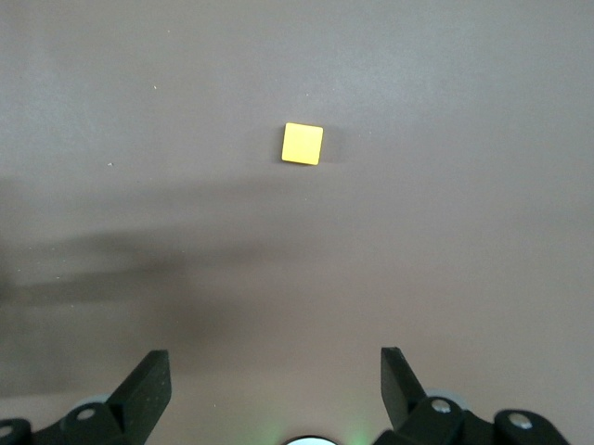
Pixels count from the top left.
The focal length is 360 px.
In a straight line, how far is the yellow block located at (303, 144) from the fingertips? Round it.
37 cm
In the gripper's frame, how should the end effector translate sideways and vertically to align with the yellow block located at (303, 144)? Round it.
right by 2 cm and up by 13 cm
